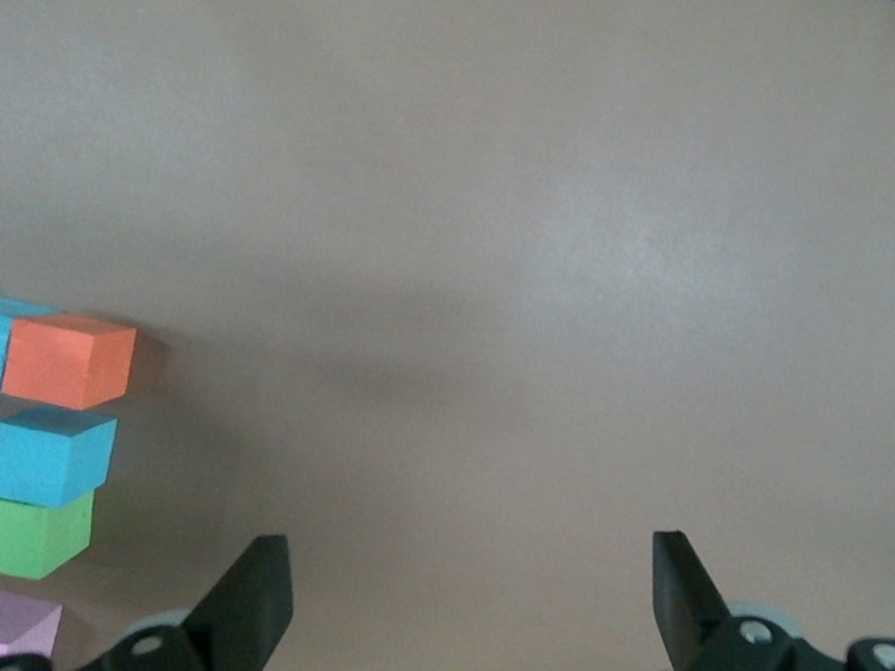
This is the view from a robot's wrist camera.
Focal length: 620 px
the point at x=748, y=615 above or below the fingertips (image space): Below.
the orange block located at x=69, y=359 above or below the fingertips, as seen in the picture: Above.
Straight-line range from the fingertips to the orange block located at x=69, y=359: 44.4 centimetres.
